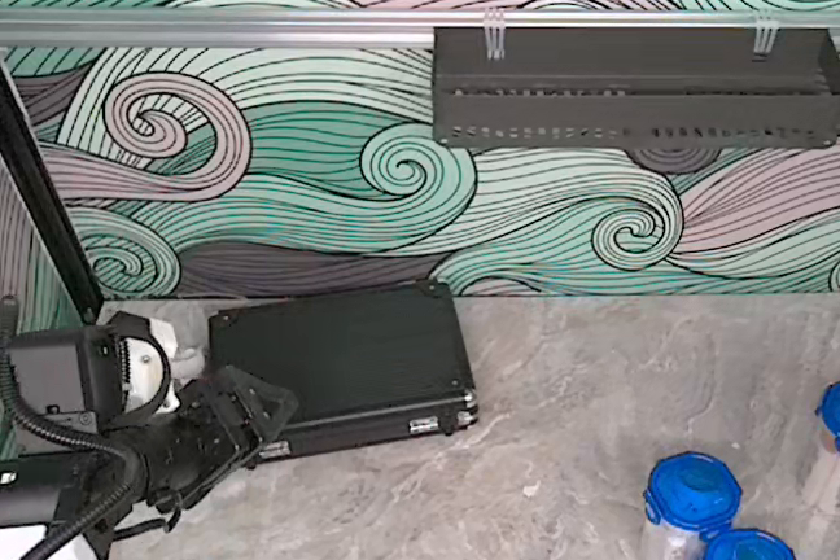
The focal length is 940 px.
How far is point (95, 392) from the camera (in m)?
0.600
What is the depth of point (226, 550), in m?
0.998
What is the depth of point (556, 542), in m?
1.004
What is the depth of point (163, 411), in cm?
68.7
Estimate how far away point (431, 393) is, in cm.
104.9
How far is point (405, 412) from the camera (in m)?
1.037
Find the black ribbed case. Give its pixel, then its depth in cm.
(376, 364), 113.4 cm
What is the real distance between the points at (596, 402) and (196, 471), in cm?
57.1
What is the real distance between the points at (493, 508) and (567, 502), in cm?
8.2
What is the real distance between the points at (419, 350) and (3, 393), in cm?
57.8
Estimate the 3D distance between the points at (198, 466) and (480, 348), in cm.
54.9
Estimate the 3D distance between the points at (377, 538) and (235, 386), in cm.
36.2
